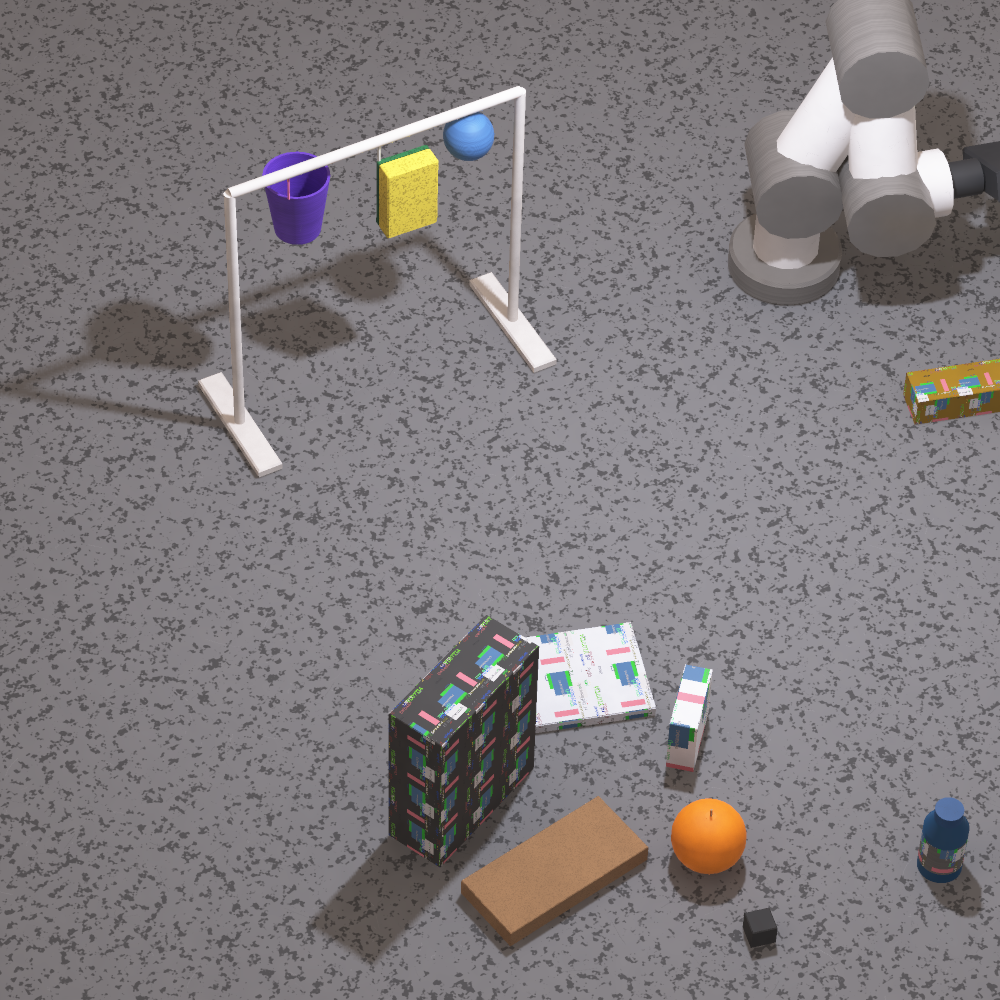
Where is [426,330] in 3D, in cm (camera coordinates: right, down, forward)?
(-8.6, -19.9, 444.5)

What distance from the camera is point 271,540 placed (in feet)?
13.870

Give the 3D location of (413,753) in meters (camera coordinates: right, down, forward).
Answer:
(-0.087, 0.256, 3.826)

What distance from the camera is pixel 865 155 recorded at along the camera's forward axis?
169.80 inches

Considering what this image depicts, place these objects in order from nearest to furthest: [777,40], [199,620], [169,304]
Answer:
1. [199,620]
2. [169,304]
3. [777,40]

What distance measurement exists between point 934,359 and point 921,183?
0.728 ft

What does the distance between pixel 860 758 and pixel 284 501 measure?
2.364ft

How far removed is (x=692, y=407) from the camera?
4.373 metres

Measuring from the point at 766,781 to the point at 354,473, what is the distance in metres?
0.620

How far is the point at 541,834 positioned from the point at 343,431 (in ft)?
2.047

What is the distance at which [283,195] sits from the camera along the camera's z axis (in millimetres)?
4110

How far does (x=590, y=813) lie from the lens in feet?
12.991

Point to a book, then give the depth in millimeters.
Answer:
(590,678), 4091 millimeters

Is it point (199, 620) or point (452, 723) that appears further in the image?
point (199, 620)

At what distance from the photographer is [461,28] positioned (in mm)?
4793

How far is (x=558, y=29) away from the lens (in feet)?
15.733

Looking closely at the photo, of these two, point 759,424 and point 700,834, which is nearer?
point 700,834

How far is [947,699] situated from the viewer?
409.9cm

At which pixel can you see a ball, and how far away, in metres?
(469, 137), 4.150 metres
